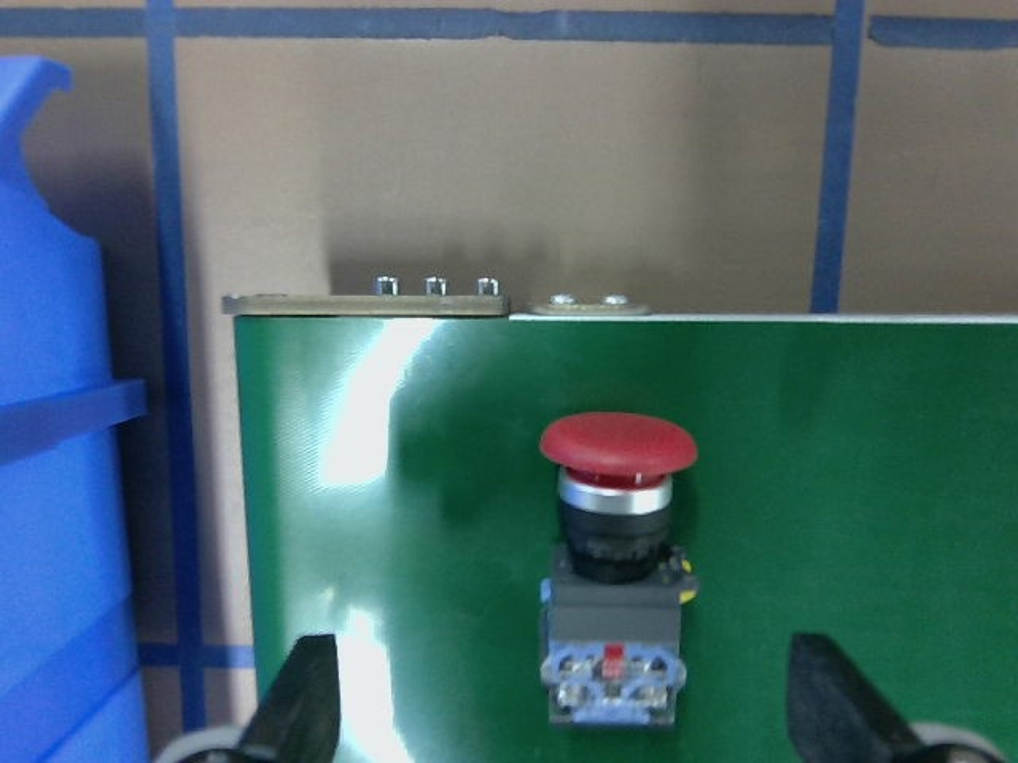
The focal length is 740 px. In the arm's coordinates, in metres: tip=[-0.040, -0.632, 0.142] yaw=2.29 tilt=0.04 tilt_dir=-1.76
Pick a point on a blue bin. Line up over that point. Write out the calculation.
Blue bin: at (72, 706)
Going straight down, the gripper lands at: (564, 586)
Error right in the image ≈ -0.166 m
Error up in the image ≈ -0.056 m
Image right, in the arm's axes = (cos(yaw), sin(yaw)) = (cos(2.29), sin(2.29)) = (-0.659, 0.752)
Image up, in the arm's axes = (-sin(yaw), cos(yaw)) = (-0.752, -0.659)
Move = error right × image right + error up × image up = -0.166 × (-0.659, 0.752) + (-0.056) × (-0.752, -0.659) = (0.152, -0.088) m
Target = tip + move = (-0.040, -0.632) + (0.152, -0.088) = (0.112, -0.720) m
Length of the move = √(0.152² + (-0.088)²) = 0.176 m
Already lined up (within 0.02 m)? 0.176 ≥ 0.02, so no
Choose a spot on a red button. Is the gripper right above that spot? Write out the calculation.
Red button: at (595, 444)
Going straight down, the gripper lands at: (564, 586)
Error right in the image ≈ 0.009 m
Error up in the image ≈ 0.037 m
Image right, in the arm's axes = (cos(yaw), sin(yaw)) = (cos(2.29), sin(2.29)) = (-0.659, 0.752)
Image up, in the arm's axes = (-sin(yaw), cos(yaw)) = (-0.752, -0.659)
Move = error right × image right + error up × image up = 0.009 × (-0.659, 0.752) + 0.037 × (-0.752, -0.659) = (-0.034, -0.018) m
Target = tip + move = (-0.040, -0.632) + (-0.034, -0.018) = (-0.074, -0.650) m
Length of the move = √((-0.034)² + (-0.018)²) = 0.038 m
Lined up (within 0.02 m)? 0.038 ≥ 0.02, so no
